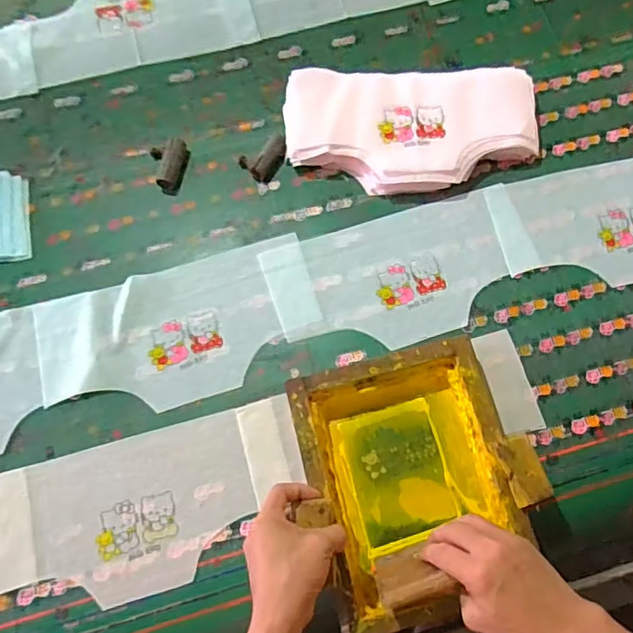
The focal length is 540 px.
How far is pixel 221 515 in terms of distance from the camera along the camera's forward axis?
56.8cm

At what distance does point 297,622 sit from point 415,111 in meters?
0.61

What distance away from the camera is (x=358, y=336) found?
63.2 cm

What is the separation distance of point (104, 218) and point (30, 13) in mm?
378

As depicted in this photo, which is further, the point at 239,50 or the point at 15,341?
the point at 239,50

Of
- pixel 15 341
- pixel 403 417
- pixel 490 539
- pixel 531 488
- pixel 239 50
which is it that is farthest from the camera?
pixel 239 50

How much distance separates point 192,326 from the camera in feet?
2.18

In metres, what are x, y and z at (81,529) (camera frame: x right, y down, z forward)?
(-0.238, 0.223, 0.575)

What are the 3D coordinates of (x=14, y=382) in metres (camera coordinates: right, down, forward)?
(-0.332, 0.081, 0.662)

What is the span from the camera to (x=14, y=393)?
65.6 cm

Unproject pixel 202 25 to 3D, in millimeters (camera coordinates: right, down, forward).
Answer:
(-151, -402, 861)

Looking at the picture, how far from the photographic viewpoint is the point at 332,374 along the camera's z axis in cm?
57.6

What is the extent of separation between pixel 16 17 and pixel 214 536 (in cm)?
80.0

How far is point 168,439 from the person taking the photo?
60.9 centimetres

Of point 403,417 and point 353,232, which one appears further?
point 353,232

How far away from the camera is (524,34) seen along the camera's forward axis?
0.79m

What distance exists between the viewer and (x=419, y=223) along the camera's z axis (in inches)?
26.96

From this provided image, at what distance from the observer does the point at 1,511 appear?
59.9cm

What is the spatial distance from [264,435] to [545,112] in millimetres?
564

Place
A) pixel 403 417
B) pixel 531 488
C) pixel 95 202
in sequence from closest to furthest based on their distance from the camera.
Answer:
pixel 531 488 < pixel 403 417 < pixel 95 202

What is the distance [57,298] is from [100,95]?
29.7 centimetres

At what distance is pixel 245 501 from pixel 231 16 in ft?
2.23

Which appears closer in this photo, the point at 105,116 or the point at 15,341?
the point at 15,341
